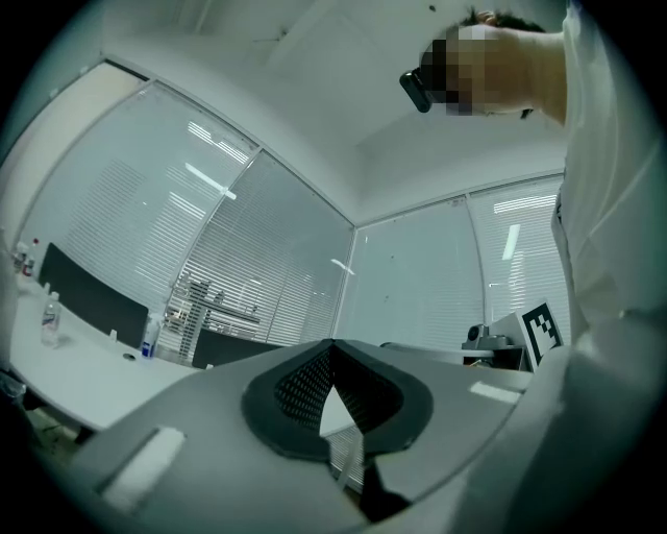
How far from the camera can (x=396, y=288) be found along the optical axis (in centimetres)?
118.1

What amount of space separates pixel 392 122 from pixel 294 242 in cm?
225.5

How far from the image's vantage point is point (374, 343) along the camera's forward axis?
3.611 feet

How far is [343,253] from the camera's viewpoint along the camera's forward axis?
163.9 cm

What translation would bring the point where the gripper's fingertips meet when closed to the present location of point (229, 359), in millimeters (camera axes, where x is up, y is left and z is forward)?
(-530, 643, 654)

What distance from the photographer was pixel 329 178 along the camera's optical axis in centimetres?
160.2

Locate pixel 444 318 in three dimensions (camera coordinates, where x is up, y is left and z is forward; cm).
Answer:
(-35.2, -70.1, 85.1)

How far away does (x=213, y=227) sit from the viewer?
0.83 meters

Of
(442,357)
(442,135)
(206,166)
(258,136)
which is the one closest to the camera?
(442,357)

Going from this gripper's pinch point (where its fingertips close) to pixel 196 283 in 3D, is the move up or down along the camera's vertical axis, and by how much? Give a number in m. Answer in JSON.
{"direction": "down", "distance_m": 0.061}

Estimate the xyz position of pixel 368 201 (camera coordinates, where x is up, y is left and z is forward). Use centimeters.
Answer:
(77.4, -42.7, 186.8)

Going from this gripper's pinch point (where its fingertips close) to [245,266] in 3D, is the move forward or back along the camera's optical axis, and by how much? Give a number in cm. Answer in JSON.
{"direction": "forward", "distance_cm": 85.0}

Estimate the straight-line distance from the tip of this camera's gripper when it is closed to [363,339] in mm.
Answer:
1229

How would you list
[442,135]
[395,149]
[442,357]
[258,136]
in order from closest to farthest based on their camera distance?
[442,357], [258,136], [442,135], [395,149]

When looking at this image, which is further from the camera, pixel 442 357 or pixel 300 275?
pixel 300 275

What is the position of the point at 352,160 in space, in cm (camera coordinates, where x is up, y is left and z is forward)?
(146.4, -26.1, 197.9)

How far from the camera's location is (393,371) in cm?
6.0

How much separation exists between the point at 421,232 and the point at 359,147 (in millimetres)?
1919

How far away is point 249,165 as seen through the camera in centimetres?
101.8

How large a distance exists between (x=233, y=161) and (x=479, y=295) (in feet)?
6.25

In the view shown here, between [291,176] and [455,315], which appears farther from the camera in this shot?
[291,176]

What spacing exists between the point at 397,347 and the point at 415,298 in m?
1.07

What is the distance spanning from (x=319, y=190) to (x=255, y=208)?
679 mm

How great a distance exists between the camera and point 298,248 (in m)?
1.27

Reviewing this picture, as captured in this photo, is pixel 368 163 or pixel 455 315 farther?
pixel 368 163

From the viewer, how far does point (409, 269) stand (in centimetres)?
117.3

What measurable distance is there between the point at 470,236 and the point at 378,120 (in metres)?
2.03
